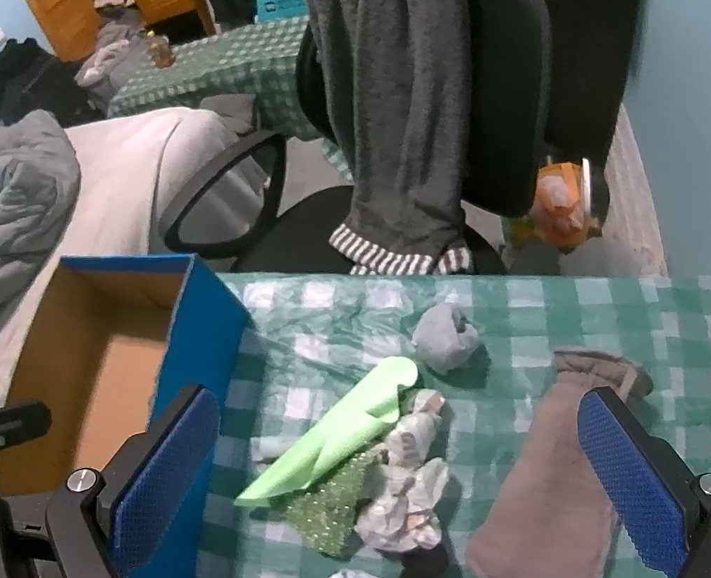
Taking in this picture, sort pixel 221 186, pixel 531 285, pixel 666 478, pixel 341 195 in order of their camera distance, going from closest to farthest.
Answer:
pixel 666 478 < pixel 531 285 < pixel 341 195 < pixel 221 186

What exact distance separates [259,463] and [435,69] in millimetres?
518

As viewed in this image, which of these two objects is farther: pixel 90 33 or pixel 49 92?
pixel 90 33

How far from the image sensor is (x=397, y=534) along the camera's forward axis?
1.005 ft

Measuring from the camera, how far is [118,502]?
0.228 ft

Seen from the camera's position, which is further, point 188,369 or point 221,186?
point 221,186

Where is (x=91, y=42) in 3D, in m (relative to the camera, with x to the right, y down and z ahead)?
(-1.714, -1.500, 2.041)

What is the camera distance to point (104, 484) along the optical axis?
2.88 inches

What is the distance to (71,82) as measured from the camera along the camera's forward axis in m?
1.63

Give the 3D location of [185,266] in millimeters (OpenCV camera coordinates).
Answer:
(-166, -20, 401)

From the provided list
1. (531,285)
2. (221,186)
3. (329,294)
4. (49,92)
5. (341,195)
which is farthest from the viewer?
(49,92)

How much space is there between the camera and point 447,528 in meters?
0.33

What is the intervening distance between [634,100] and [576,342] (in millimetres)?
783

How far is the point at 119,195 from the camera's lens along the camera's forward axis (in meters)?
1.10

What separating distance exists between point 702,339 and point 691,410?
8.1 cm

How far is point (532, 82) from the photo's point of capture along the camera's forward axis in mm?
453

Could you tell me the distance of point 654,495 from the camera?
64 millimetres

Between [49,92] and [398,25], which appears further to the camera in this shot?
[49,92]

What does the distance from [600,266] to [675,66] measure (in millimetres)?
418

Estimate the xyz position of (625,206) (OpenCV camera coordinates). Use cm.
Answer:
(67.1, -20.2, 92.3)

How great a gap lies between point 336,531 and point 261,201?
1336 mm

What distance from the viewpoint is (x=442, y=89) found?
53.8cm

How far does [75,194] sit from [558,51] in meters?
1.40
